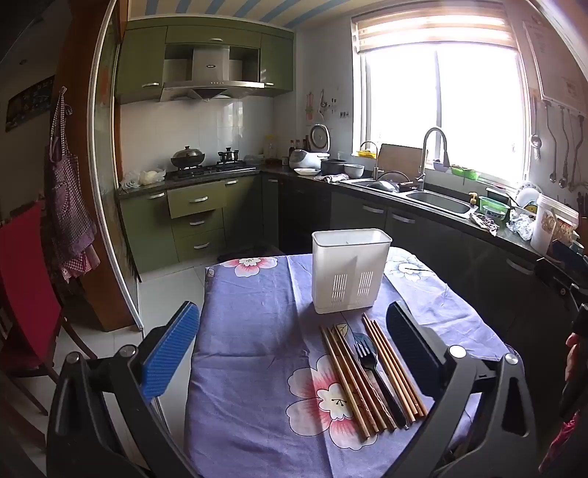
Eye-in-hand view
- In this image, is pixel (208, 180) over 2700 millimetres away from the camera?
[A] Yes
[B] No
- B
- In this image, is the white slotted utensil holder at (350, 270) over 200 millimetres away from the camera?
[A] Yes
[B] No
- A
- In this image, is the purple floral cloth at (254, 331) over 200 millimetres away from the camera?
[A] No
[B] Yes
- B
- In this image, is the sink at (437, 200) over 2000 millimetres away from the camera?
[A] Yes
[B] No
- B
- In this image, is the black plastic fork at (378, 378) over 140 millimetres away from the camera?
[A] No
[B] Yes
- B
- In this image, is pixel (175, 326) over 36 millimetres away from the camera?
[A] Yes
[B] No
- A
